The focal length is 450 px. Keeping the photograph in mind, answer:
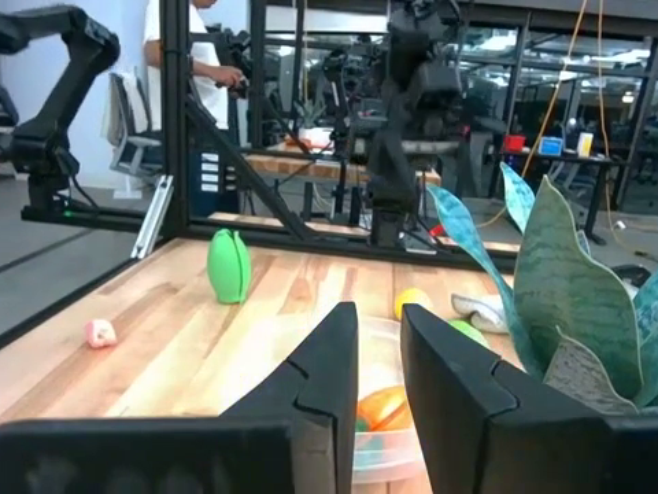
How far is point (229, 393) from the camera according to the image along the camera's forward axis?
0.391m

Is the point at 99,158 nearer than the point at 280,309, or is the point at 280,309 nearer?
the point at 280,309

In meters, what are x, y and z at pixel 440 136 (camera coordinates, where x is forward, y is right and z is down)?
(0.519, 0.131, -0.129)

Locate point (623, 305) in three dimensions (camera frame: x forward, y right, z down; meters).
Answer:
(0.172, 0.117, 0.023)

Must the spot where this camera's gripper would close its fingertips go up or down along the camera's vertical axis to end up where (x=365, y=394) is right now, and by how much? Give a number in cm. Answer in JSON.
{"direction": "down", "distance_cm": 11.2}

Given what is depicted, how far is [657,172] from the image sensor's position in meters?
3.544

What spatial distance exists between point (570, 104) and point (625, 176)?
755mm

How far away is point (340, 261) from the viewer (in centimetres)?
71.8

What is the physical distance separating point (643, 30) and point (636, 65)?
0.919 feet

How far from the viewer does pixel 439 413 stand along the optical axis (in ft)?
0.261

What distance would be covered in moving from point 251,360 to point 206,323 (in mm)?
94

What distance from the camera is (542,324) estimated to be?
0.201 metres

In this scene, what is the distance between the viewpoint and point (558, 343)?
19.9 centimetres

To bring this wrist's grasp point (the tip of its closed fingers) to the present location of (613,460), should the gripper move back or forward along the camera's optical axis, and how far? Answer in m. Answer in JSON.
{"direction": "back", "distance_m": 0.071}

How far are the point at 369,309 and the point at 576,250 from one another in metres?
0.405

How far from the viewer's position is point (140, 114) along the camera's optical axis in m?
3.188

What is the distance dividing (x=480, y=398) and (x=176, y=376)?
0.393 metres

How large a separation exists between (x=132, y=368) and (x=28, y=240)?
315.6cm

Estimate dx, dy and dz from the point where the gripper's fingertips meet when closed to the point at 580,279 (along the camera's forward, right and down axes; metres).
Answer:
(0.063, 0.084, -0.006)

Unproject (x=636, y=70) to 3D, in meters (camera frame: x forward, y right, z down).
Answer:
(3.482, 2.492, -1.426)

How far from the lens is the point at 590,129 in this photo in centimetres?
362.5

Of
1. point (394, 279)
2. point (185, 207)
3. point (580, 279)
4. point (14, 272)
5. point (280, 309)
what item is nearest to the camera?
point (580, 279)

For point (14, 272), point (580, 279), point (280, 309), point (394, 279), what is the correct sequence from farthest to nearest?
point (14, 272)
point (394, 279)
point (280, 309)
point (580, 279)

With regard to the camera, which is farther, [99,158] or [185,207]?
[99,158]

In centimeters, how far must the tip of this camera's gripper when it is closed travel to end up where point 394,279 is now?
55.4

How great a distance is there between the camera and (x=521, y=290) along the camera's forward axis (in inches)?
7.67

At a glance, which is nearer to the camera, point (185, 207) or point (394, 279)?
point (394, 279)
